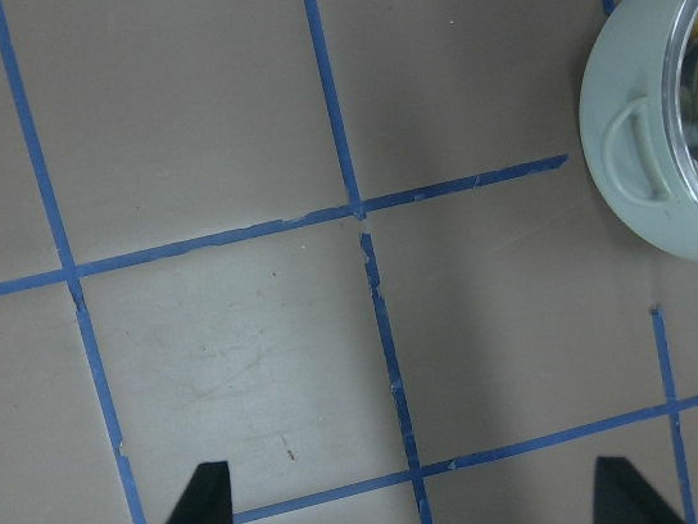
Can you tell how far the surface at (57, 496) is from the camera? approximately 50.3 centimeters
The surface at (244, 82) to the surface at (78, 190), how far? approximately 15.7 centimeters
Along the viewing direction, how far away is the surface at (411, 379)? approximately 51.2 centimeters
distance camera the surface at (244, 82) approximately 47.7 centimeters
The surface at (411, 379) from the surface at (611, 364), distance? approximately 17.9 centimeters
